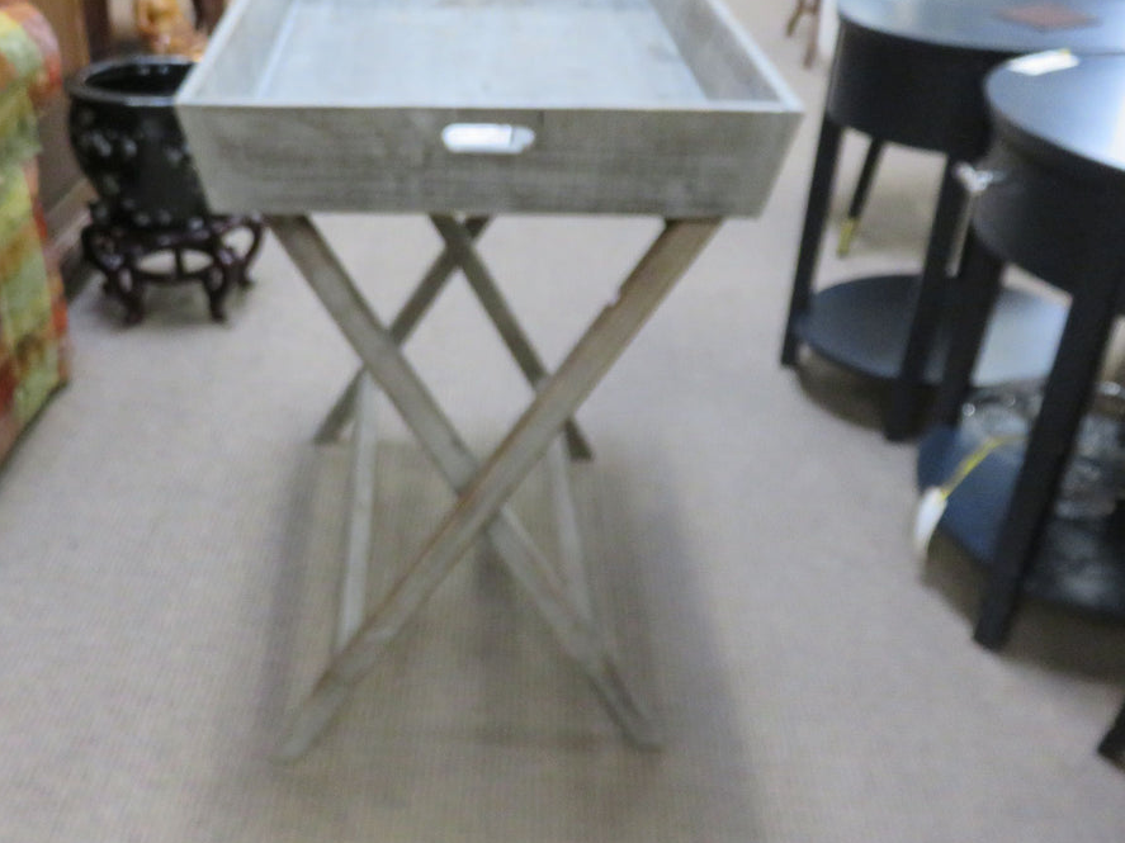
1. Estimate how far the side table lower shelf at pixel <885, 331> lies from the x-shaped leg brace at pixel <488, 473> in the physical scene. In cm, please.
84 centimetres
